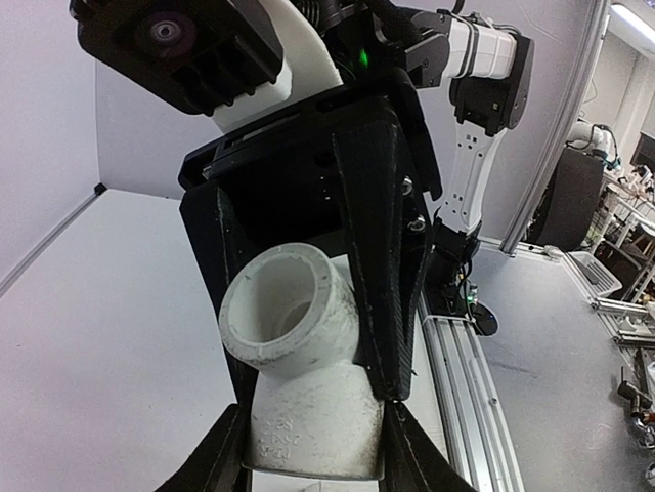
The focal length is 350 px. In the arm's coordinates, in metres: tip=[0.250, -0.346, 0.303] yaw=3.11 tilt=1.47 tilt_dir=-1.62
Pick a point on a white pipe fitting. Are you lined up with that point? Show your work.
White pipe fitting: at (285, 299)
Going straight down, the gripper lands at: (319, 416)
Gap right in the image: about -0.014 m
Gap up in the image: about 0.021 m
Image right, in the arm's axes = (cos(yaw), sin(yaw)) = (cos(3.11), sin(3.11)) = (-1.000, 0.032)
Image up, in the arm's axes = (-sin(yaw), cos(yaw)) = (-0.032, -1.000)
Move = gap right * image right + gap up * image up = -0.014 * (-1.000, 0.032) + 0.021 * (-0.032, -1.000) = (0.013, -0.021) m
Goal = tip + move = (0.250, -0.346) + (0.013, -0.021) = (0.263, -0.367) m
Length of the move = sqrt(0.013^2 + (-0.021)^2) = 0.025 m
Lined up (within 0.02 m)? 0.025 >= 0.02, so no
